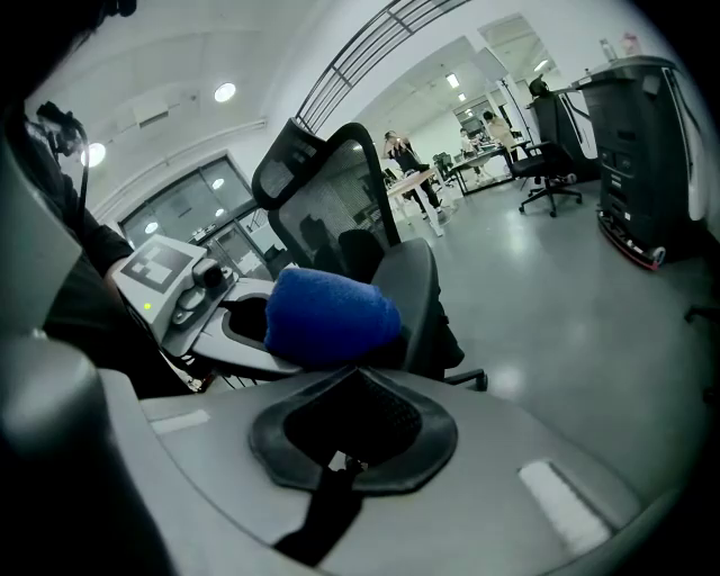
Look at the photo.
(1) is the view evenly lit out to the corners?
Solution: No, the fisheye view falls off to black in the corners, while the room itself is lit by ceiling lights.
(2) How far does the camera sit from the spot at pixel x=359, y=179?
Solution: 41 centimetres
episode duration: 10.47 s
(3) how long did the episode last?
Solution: The episode lasted 10.47 s.
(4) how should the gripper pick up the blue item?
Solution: Close gently around the middle of the bundle and lift slowly, since it's soft and could unroll.
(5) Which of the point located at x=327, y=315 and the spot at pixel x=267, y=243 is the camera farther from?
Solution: the spot at pixel x=267, y=243
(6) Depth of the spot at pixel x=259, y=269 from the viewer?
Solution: 413 centimetres
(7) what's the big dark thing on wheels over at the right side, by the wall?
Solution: It's a tall black wheeled machine that looks like a floor-cleaning robot, though I can't be certain of its exact type.
